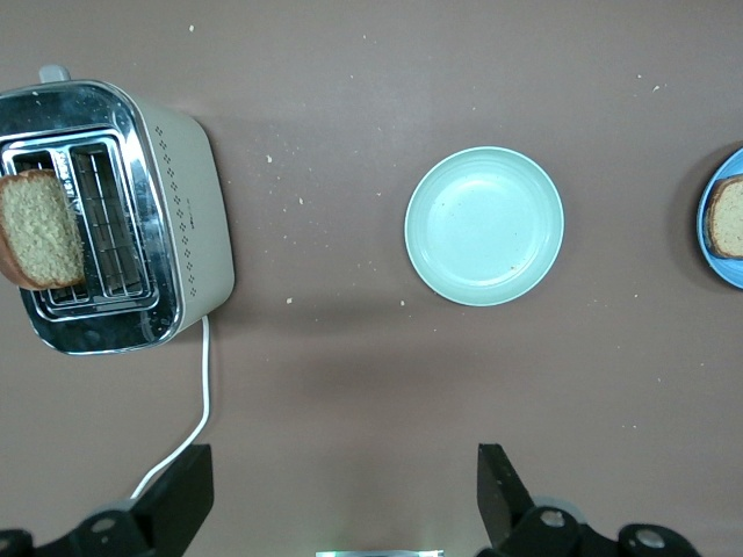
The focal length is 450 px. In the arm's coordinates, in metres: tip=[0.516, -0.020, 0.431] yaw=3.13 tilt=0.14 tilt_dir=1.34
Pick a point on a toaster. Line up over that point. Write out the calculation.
Toaster: at (130, 159)
Where the gripper would land: (377, 258)
Error right in the picture ≈ -0.210 m
Error up in the picture ≈ 0.121 m
Picture right, in the arm's axes = (cos(yaw), sin(yaw)) = (cos(3.13), sin(3.13)) = (-1.000, 0.012)
Picture up, in the arm's axes = (-sin(yaw), cos(yaw)) = (-0.012, -1.000)
Move = error right · picture right + error up · picture up = -0.210 · (-1.000, 0.012) + 0.121 · (-0.012, -1.000) = (0.209, -0.124) m
Target = tip + move = (0.516, -0.020) + (0.209, -0.124) = (0.725, -0.144) m
Length of the move = √(0.209² + (-0.124)²) = 0.243 m
Lined up before the move (within 0.02 m)? 0.243 ≥ 0.02, so no
